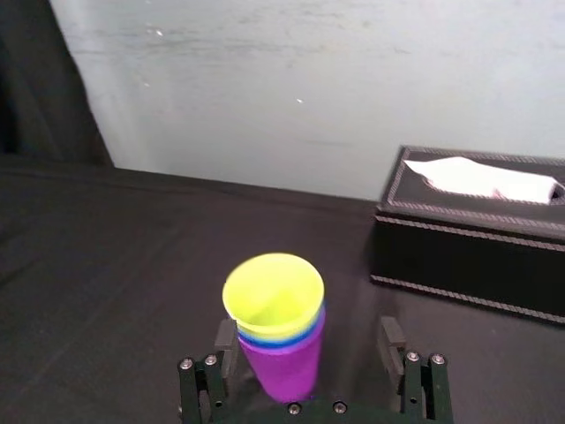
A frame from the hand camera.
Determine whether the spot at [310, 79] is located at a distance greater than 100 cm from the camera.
nope
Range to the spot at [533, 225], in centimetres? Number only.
25.8
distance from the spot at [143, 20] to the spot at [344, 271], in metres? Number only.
0.713
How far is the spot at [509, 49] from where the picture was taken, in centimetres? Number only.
52.3
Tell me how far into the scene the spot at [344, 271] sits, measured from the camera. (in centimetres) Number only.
37.1
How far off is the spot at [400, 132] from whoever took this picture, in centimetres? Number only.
66.3
